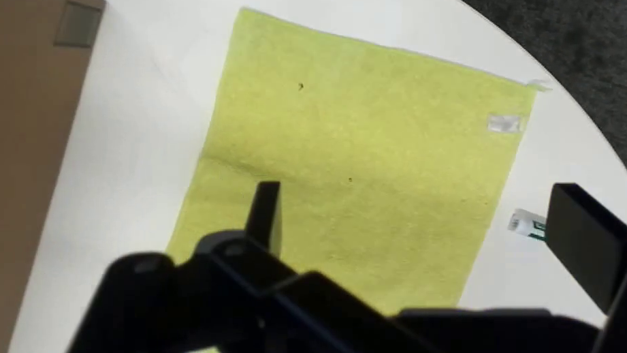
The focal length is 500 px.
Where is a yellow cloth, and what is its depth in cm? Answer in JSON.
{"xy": [348, 118], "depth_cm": 51.0}
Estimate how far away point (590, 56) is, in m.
1.296
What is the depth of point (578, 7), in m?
1.272
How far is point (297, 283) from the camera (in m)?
0.095
